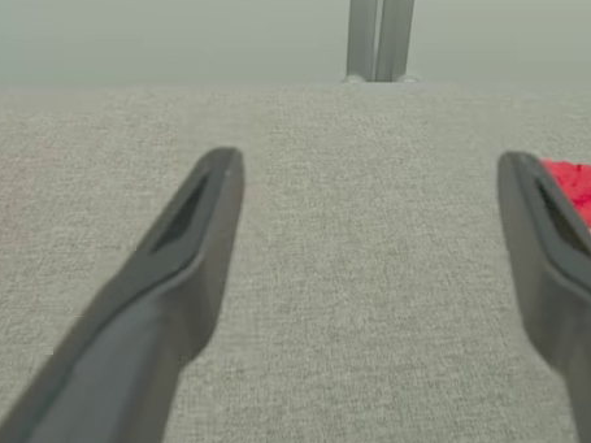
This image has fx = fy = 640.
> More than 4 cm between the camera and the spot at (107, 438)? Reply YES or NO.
YES
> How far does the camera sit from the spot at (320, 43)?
74.6 cm
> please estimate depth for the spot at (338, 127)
39.9 cm
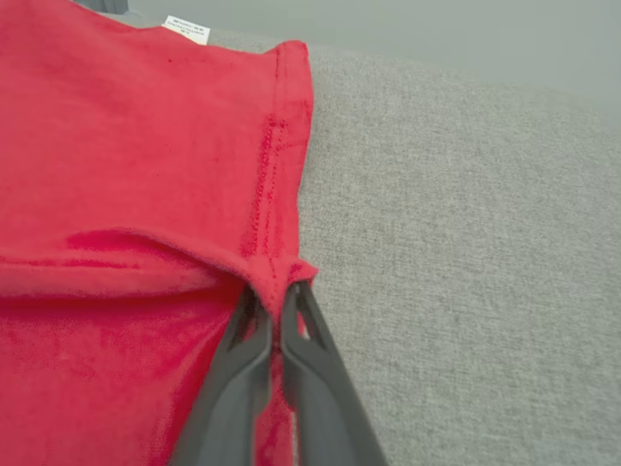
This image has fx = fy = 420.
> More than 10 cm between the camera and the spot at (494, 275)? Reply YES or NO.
YES
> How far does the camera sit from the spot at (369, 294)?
15.3 cm
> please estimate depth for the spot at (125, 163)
16.2 cm
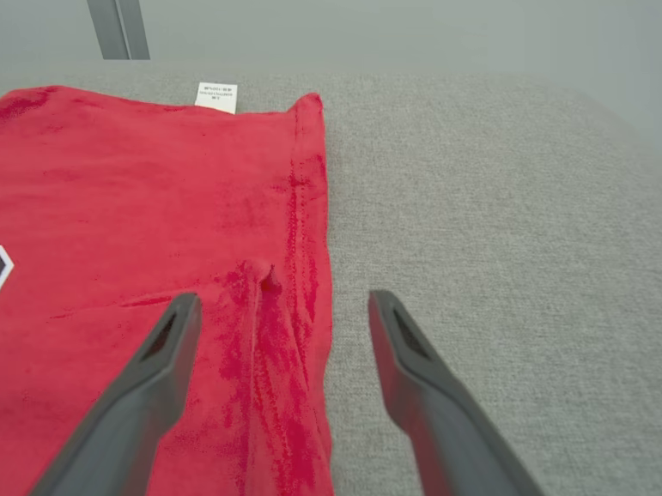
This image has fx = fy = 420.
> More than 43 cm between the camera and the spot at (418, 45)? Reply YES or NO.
YES
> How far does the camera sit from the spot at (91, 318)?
15.1 cm
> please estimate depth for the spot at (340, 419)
14.7 cm
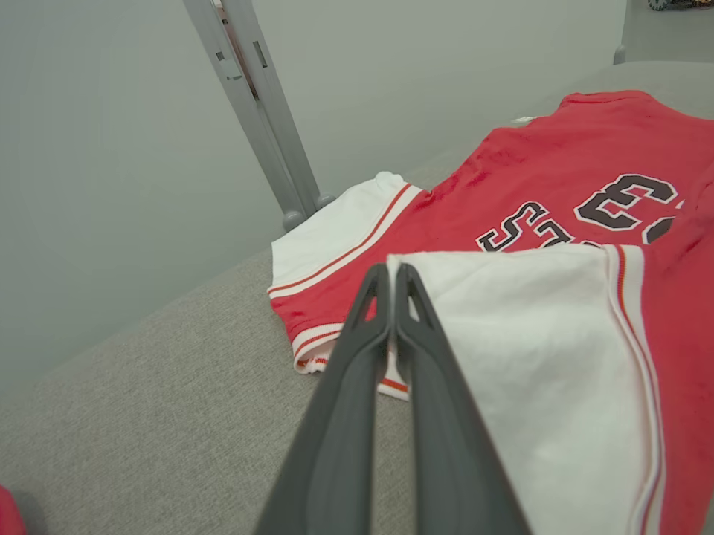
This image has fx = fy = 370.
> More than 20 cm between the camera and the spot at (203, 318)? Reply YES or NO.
YES
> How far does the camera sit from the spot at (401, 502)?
15.9 cm
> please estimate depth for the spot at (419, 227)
29.0 cm
